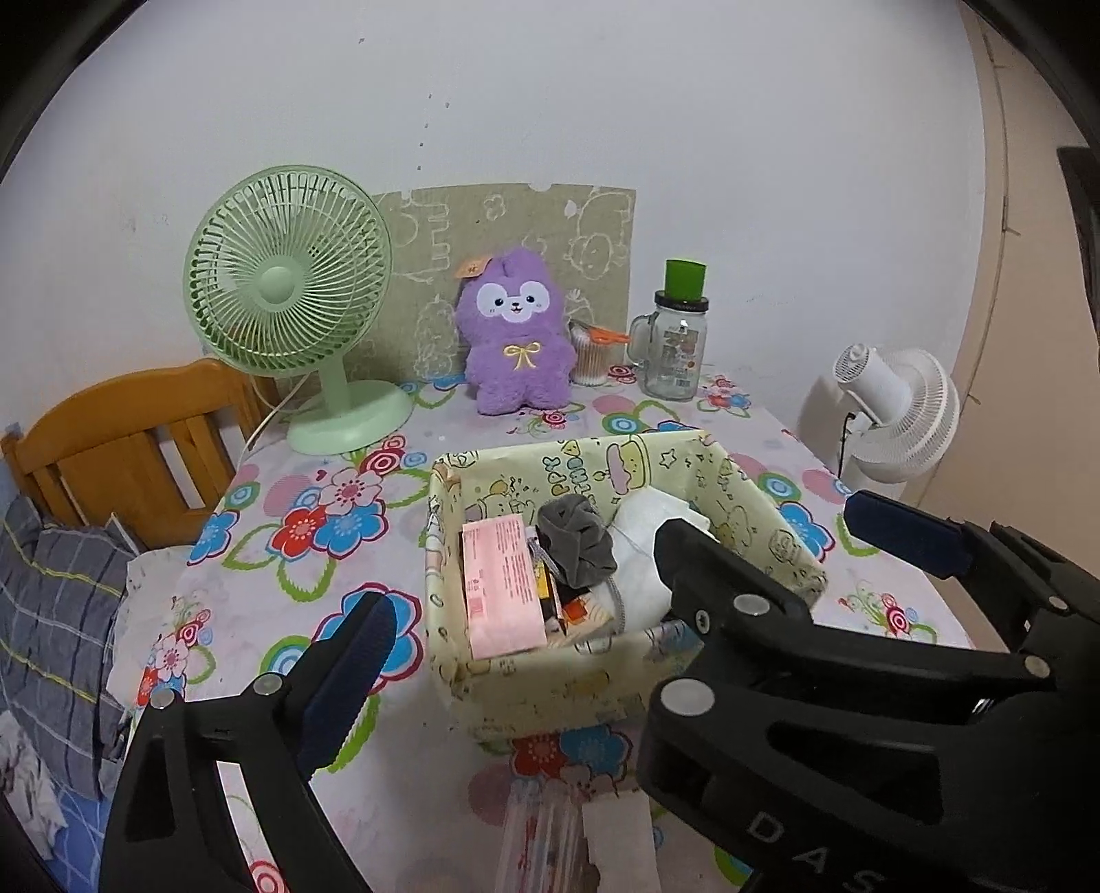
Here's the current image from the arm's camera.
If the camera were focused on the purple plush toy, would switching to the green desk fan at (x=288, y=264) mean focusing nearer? Yes.
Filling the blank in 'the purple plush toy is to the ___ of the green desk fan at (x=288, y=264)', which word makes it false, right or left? Left.
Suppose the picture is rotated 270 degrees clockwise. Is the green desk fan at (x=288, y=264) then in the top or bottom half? Bottom.
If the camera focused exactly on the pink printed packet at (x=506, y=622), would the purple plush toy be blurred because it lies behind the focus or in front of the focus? Behind the focus.
